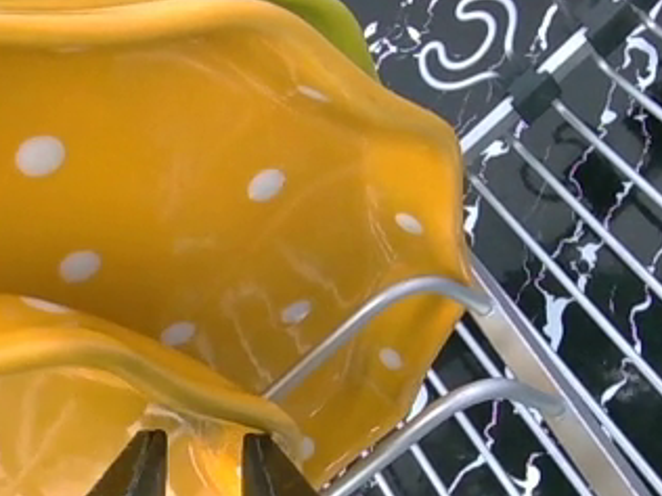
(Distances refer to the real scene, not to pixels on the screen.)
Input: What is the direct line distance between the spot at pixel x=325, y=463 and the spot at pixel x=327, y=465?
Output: 0.1 cm
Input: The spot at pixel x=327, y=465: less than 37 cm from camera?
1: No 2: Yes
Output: 2
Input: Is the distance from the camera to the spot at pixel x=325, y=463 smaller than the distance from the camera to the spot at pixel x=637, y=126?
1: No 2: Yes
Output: 2
